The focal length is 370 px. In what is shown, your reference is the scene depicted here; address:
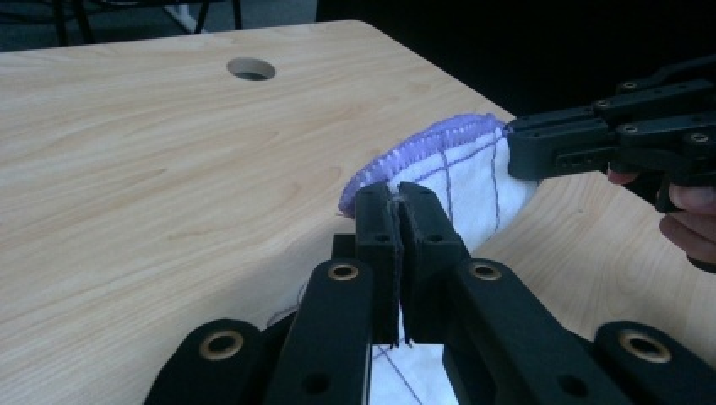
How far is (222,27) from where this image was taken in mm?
1664

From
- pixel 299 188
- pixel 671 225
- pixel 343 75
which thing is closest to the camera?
pixel 671 225

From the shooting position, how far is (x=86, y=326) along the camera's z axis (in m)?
0.178

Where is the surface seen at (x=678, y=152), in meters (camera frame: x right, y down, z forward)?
(0.130, -0.020, 0.147)

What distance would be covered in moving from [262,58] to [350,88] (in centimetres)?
10.4

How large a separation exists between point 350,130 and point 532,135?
20.8 cm

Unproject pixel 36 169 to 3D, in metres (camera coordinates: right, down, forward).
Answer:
(-0.207, -0.022, 0.234)

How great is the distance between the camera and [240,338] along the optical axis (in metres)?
0.060

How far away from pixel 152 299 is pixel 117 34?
167.2cm

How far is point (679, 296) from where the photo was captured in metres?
0.300

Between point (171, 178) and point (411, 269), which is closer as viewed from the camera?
point (411, 269)

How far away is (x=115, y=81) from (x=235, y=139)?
123 millimetres

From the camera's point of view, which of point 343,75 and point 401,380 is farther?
point 343,75

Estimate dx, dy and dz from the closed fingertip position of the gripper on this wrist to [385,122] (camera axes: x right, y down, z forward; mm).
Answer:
(19, -90, 262)

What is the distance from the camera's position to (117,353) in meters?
0.173

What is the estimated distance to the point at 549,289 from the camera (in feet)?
0.887

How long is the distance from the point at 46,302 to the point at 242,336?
0.184 m

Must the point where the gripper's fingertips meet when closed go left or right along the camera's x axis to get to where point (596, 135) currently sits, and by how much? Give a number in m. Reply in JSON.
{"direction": "right", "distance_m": 0.093}

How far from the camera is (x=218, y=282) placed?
211 mm

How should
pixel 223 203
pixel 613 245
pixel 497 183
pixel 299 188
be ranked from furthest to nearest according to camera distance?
pixel 613 245 > pixel 299 188 > pixel 223 203 > pixel 497 183

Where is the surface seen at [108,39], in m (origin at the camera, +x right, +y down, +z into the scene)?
(-0.966, -0.633, 1.407)

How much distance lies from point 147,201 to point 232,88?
6.23 inches

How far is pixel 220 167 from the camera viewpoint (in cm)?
27.5

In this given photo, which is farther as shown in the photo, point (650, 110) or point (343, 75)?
point (343, 75)

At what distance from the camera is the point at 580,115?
16.8cm

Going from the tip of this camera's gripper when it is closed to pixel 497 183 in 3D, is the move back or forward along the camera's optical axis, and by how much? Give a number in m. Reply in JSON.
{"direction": "forward", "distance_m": 0.053}

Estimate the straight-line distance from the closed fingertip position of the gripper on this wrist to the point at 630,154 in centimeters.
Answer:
11.6
